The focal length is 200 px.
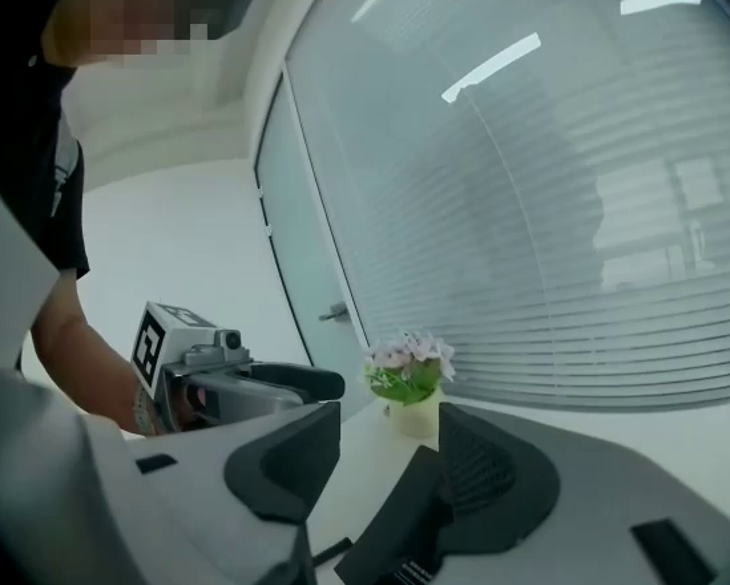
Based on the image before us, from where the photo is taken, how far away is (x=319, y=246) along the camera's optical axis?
2.724 ft

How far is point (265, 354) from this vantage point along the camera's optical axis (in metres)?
1.355

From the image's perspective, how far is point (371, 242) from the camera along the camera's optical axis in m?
0.564

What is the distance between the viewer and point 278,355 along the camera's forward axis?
1.400 m

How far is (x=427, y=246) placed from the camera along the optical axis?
0.426 meters

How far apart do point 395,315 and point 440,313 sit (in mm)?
154

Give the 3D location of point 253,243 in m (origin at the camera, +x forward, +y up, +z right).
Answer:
(1.430, 0.370, -0.848)

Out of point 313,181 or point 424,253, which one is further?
point 313,181

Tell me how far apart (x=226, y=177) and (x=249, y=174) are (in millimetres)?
186

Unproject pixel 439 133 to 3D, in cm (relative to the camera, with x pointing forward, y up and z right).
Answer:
(32.1, 31.5, 13.7)

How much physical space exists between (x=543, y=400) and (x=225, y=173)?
7.265ft

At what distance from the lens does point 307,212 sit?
0.842 metres

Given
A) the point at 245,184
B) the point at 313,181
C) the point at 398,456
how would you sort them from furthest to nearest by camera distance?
the point at 245,184 > the point at 313,181 > the point at 398,456

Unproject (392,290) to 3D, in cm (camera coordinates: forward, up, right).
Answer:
(55.0, 0.6, 7.7)

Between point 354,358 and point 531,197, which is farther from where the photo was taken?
point 354,358

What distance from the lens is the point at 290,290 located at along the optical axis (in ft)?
4.584

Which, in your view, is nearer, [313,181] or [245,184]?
[313,181]

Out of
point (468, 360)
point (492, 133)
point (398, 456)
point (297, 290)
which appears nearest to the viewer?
point (492, 133)

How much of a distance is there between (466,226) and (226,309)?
150.5 cm

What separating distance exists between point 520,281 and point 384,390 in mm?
325

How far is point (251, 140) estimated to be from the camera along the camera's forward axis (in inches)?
53.04

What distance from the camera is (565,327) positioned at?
0.237 meters

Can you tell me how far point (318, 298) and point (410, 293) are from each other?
609 millimetres
